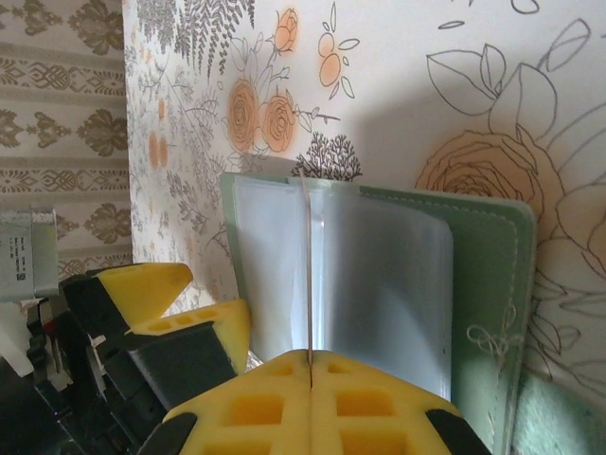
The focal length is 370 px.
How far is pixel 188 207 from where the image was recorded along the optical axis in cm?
30.1

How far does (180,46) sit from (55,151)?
0.35m

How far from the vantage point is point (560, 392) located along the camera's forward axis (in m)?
0.09

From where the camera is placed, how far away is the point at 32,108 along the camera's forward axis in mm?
490

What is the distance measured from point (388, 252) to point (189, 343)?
4.02 inches

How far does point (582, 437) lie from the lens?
0.08 metres

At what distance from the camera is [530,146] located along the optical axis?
8.5 cm

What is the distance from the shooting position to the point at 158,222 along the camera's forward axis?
39.4cm

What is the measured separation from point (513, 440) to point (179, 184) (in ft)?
0.95

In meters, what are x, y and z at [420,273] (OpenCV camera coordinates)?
(0.033, 0.013, 0.106)

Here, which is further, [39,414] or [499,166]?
[39,414]

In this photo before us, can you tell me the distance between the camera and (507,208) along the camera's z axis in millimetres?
87

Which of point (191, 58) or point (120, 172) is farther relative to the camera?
point (120, 172)

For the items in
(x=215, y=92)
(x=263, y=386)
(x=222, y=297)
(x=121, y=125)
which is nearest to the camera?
(x=263, y=386)

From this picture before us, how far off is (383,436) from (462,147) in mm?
75

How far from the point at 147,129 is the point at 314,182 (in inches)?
12.50

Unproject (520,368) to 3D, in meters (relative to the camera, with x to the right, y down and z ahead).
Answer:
(0.053, 0.035, 0.091)

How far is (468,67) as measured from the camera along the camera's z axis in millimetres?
96

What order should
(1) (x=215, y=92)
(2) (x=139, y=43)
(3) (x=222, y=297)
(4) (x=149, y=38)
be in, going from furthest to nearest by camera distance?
(2) (x=139, y=43) → (4) (x=149, y=38) → (3) (x=222, y=297) → (1) (x=215, y=92)

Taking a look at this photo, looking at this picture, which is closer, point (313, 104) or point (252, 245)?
point (313, 104)

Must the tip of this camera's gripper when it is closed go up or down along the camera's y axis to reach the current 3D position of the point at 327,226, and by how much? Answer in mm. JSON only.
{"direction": "up", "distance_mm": 36}

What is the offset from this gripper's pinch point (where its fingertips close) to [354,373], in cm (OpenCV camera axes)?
(0.9, -0.5, -1.7)

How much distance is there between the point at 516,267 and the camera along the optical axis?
0.09 meters

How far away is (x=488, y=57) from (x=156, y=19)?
0.33m

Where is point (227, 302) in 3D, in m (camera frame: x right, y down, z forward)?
(-0.042, 0.041, 0.200)

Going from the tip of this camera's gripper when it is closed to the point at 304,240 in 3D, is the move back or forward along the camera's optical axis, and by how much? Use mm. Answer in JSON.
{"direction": "forward", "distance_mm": 61}

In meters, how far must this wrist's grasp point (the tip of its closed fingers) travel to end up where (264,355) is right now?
0.12
